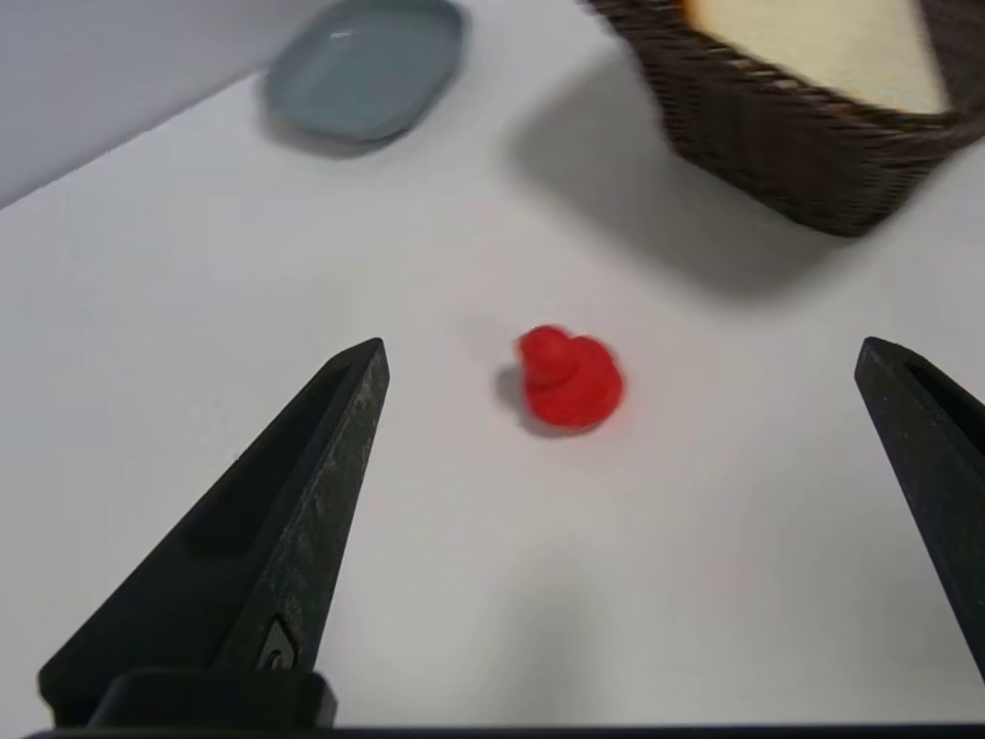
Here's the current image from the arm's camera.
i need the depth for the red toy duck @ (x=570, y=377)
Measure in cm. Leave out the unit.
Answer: 29.9
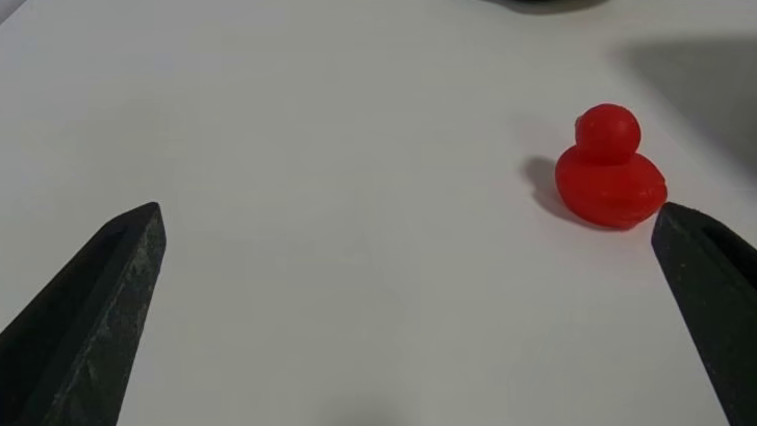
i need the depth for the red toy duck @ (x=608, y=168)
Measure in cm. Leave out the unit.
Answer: 29.3
